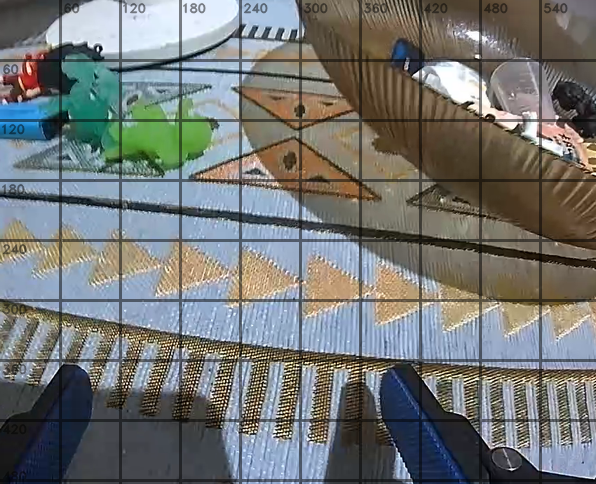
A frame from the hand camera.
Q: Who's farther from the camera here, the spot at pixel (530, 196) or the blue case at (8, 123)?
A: the blue case at (8, 123)
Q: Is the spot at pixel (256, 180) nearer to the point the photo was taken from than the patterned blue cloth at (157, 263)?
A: no
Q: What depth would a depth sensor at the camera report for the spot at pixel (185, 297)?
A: 150 mm
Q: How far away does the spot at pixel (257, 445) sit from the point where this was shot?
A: 118 mm
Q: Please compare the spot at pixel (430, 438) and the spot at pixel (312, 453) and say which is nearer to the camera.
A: the spot at pixel (430, 438)
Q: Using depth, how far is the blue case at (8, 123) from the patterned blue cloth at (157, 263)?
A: 138 mm
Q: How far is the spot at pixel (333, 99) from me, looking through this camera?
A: 249 mm
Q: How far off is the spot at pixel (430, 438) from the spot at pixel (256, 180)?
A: 140 mm
